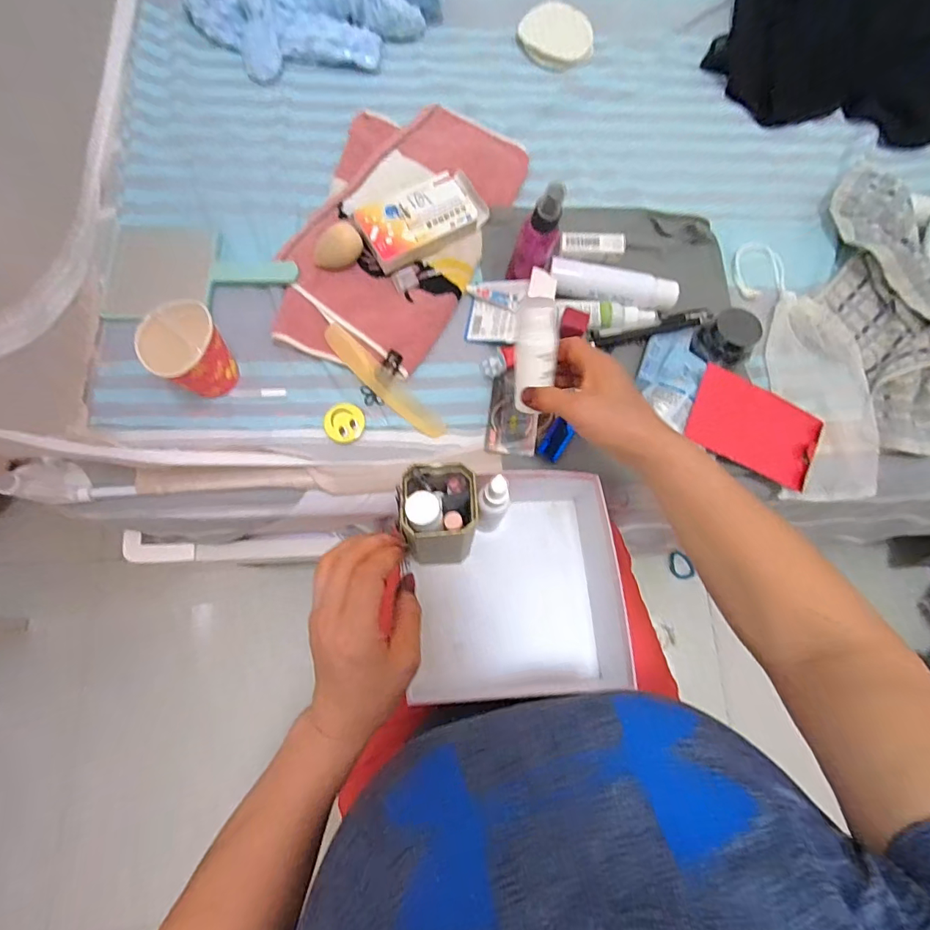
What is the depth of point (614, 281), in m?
0.524
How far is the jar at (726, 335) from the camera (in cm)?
52.2
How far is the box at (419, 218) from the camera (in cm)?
53.1
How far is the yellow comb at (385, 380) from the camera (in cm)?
51.1
